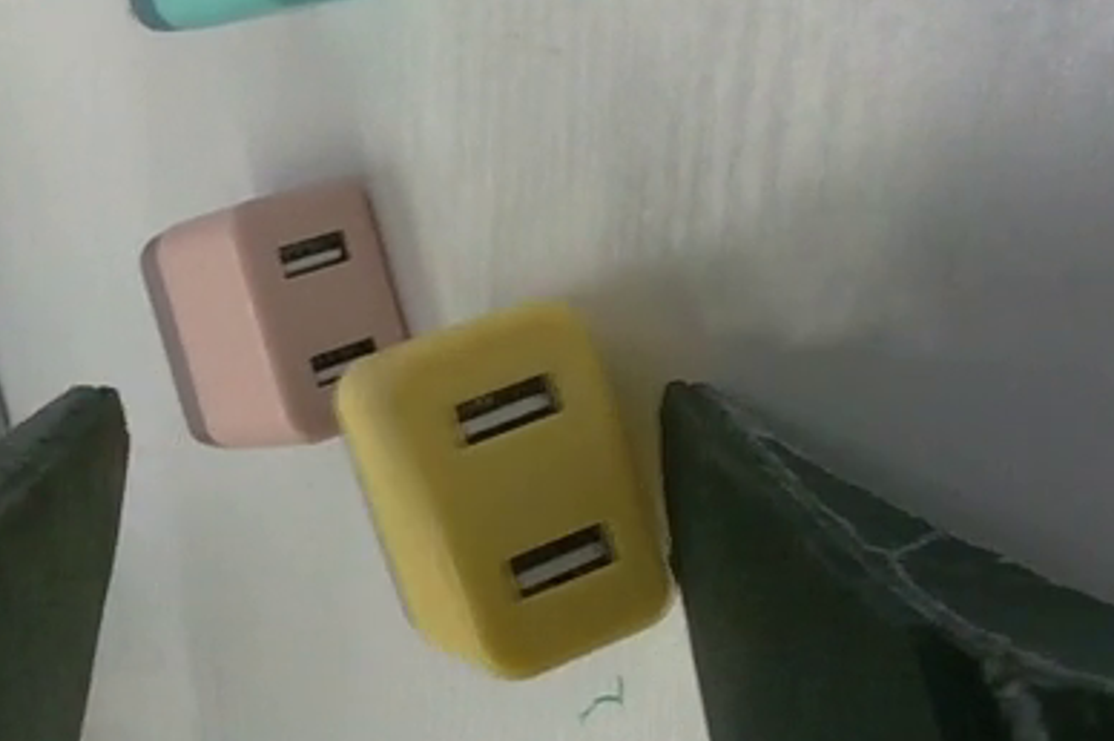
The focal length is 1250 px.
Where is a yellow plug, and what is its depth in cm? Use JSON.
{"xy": [480, 412], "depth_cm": 15.2}
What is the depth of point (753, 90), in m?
0.131
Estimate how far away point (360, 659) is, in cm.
25.9
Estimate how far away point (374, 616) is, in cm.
24.8
